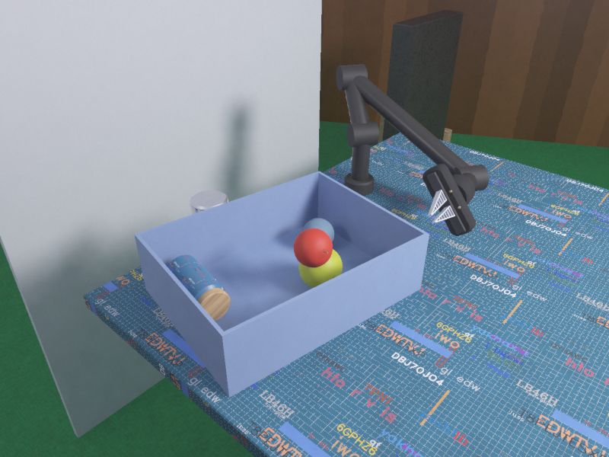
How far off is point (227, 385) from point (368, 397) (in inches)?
7.88

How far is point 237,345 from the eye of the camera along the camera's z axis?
681mm

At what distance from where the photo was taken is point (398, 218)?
90.2 centimetres

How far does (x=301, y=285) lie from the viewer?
927 mm

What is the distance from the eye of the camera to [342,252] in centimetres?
101.5

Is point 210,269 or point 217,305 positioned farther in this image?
point 210,269

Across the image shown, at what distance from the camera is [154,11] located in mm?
1196

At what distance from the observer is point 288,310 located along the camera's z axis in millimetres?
715

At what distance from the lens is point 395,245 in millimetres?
931

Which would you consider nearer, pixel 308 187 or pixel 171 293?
pixel 171 293

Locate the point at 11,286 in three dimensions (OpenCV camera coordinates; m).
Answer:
(-1.215, 0.239, 2.102)

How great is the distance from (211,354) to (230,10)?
99.5 centimetres

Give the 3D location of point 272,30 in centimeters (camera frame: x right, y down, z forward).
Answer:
(-9.3, -58.4, 149.6)

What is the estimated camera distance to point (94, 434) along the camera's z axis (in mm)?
1517

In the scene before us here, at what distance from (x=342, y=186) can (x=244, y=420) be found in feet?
1.618

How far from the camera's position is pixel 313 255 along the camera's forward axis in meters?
0.818

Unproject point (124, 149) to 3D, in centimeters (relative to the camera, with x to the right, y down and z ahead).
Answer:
(-45.2, -19.8, 127.0)

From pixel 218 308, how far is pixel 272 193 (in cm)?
27.3

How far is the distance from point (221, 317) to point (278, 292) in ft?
0.378

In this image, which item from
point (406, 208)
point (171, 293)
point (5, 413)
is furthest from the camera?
point (5, 413)

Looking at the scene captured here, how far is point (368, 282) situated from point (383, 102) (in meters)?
0.493

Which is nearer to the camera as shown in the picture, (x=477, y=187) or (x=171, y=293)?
(x=171, y=293)

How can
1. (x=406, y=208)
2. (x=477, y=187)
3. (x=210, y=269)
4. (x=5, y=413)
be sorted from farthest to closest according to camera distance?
(x=5, y=413) > (x=406, y=208) > (x=477, y=187) > (x=210, y=269)
